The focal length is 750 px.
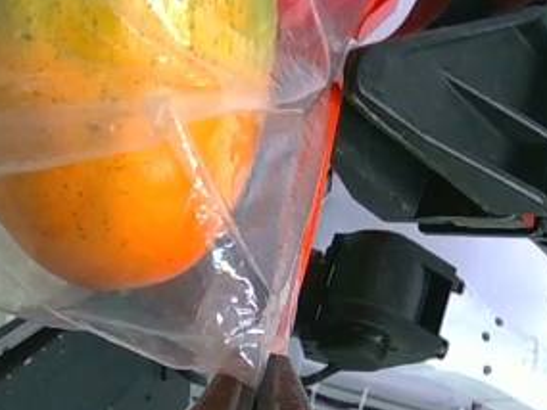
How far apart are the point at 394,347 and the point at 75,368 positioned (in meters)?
0.194

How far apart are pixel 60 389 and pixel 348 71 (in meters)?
0.231

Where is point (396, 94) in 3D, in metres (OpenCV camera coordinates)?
(0.032, -0.028, 0.198)

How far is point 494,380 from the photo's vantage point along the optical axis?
1.558ft

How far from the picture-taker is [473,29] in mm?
214

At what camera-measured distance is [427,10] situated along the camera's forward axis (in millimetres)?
279

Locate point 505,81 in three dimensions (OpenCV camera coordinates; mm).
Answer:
(68, -36, 223)

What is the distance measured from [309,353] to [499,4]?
26.8 centimetres

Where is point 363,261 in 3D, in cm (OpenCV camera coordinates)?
(5.6, 3.6, 46.4)

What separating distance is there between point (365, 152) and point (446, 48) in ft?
0.142

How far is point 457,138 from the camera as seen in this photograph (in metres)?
0.212

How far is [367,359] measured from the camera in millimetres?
452

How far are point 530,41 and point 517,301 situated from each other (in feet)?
1.957

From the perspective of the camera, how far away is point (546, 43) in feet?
0.760

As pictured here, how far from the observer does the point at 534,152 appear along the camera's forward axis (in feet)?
0.741

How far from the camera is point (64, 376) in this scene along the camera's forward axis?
0.350 metres

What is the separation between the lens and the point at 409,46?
7.87 inches
